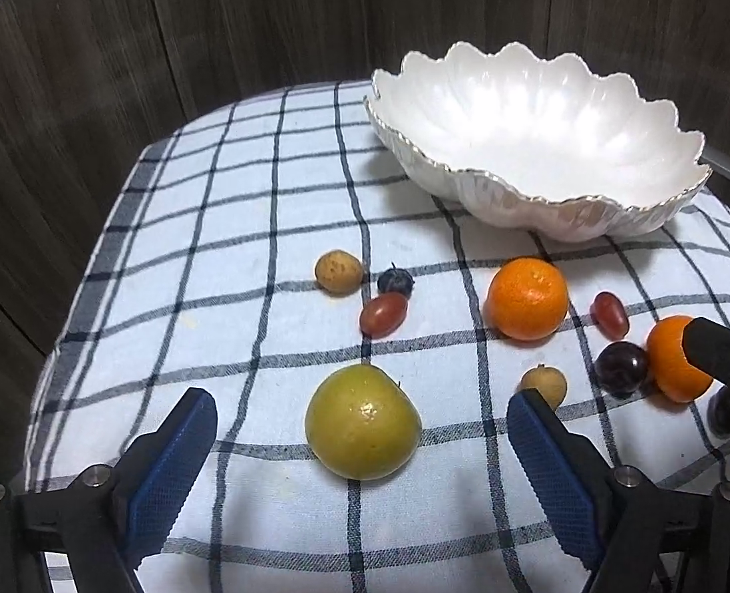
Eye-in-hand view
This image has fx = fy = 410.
Which one is farther, camera-wise: the small tan round fruit at [339, 271] or point [142, 532]?
Answer:
the small tan round fruit at [339, 271]
Is there a large yellow-green round fruit in view? Write 1 for yes and 0 for no.
Answer:
1
If you stretched a string from point [88, 186] straight to point [222, 20], how long would it be? Measure in centimetres.
Answer:
31.6 cm
Give a pixel on the small dark blue berry, and its distance along the optical axis in centimetres.
Answer:
[396, 282], 23.2 cm
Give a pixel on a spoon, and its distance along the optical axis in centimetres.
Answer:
not found
Judge whether point [99, 98] lies more than 24 cm away from the camera. Write 1 for yes and 0 for no.
Answer:
1
